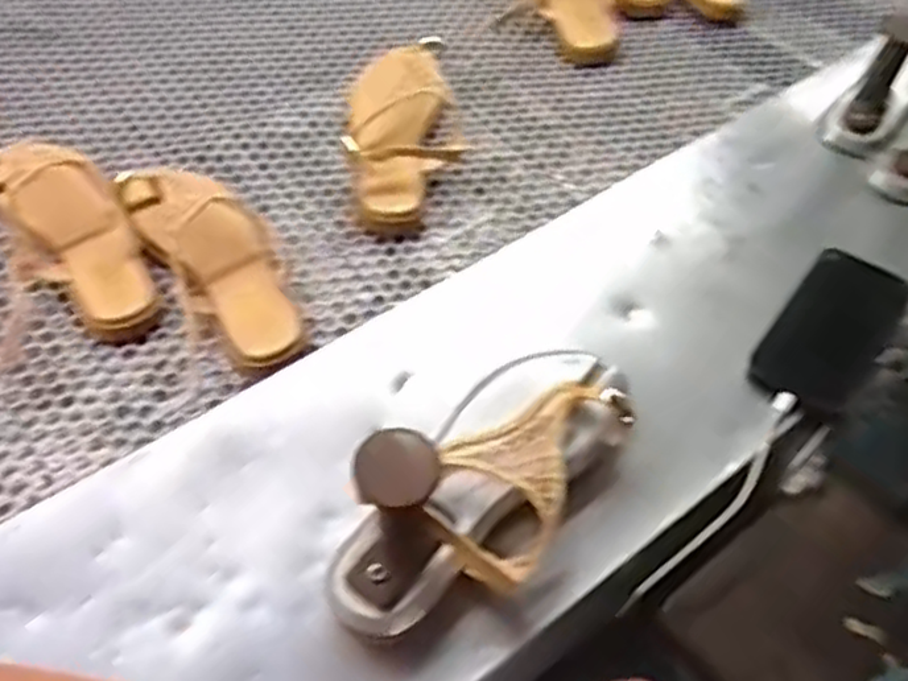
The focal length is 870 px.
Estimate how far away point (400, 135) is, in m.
0.705
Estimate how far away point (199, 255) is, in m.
0.613
